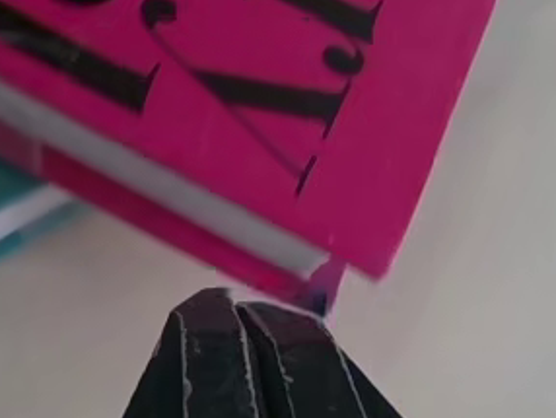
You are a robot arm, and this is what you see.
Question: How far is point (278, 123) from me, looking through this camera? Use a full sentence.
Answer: From the lens, point (278, 123) is about 12.1 centimeters away.

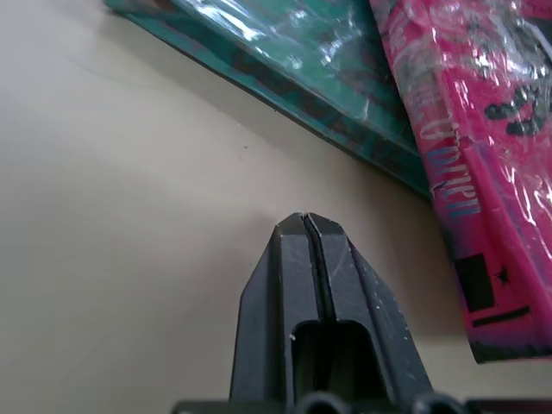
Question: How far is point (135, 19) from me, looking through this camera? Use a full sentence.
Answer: From the lens, point (135, 19) is about 13.4 centimeters away.

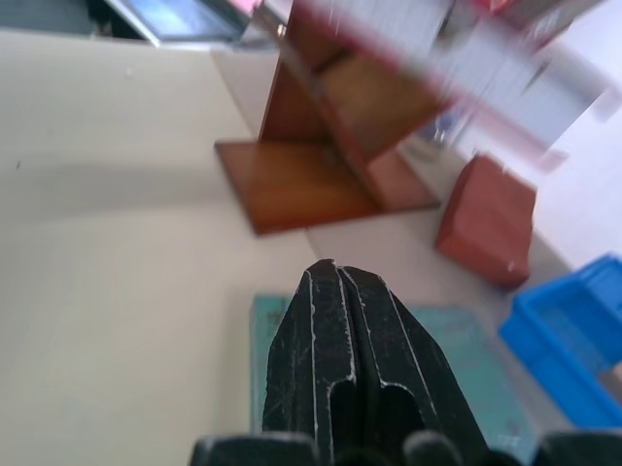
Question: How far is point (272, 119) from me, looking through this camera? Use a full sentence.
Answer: From the lens, point (272, 119) is about 47.9 centimeters away.

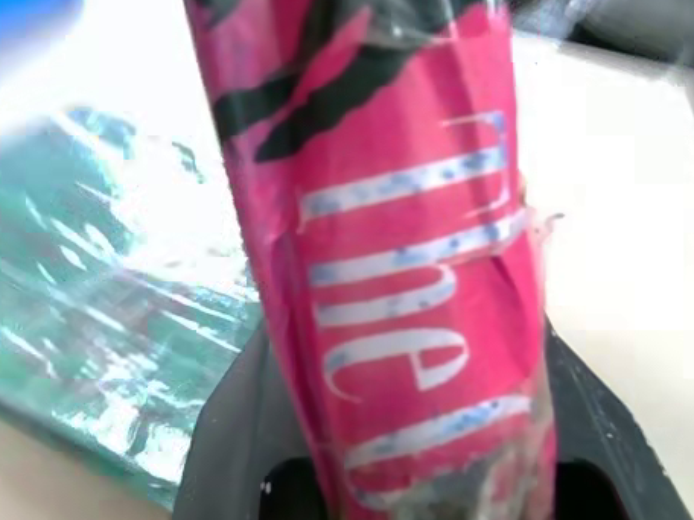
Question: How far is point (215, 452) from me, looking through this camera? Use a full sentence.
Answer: From the lens, point (215, 452) is about 6.4 centimeters away.

